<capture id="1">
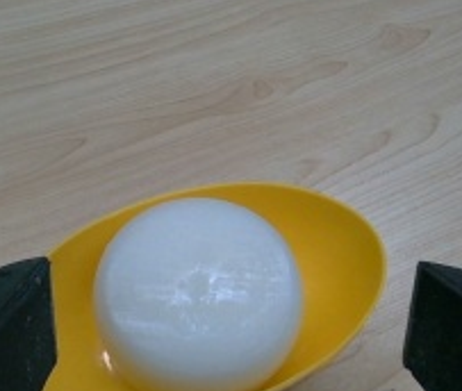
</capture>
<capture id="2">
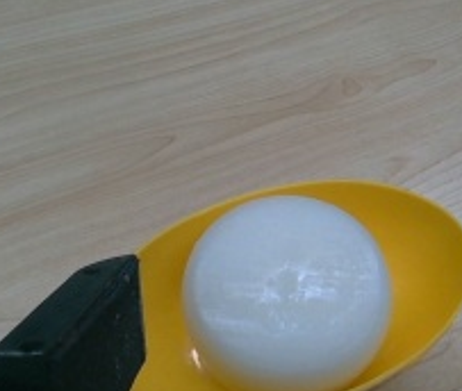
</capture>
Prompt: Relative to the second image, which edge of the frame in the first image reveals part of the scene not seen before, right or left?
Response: Right.

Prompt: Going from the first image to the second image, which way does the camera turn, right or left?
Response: Left.

